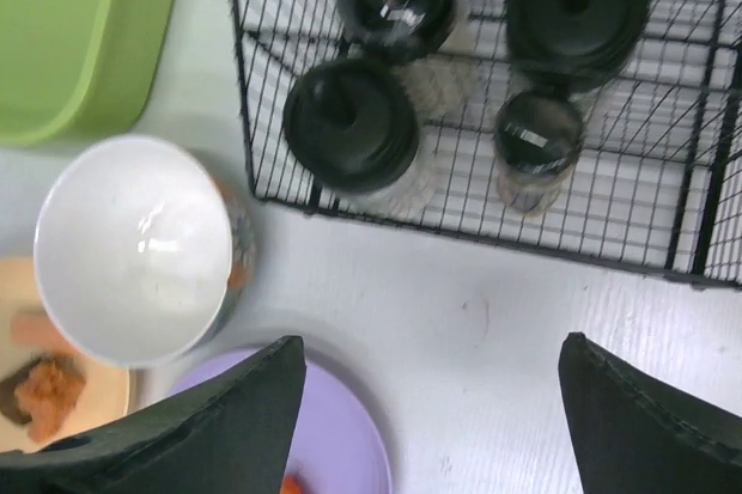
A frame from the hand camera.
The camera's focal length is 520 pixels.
How far are the tips of the gripper jaws from the plate near (x=339, y=463)? In millimetres, please. Format: JSON
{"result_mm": 279}
Depth estimate for the bowl near (x=145, y=248), please. In millimetres, please. Format: JSON
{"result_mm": 409}
The black-capped jar near (x=359, y=146) closer than 200 mm to the fingertips? Format: JSON
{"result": true}
How far laterally do the gripper fingers have to travel to be aligned with the bowl near (x=145, y=248)? In millimetres, please. Format: JSON Count left as positive.
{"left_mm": 230}
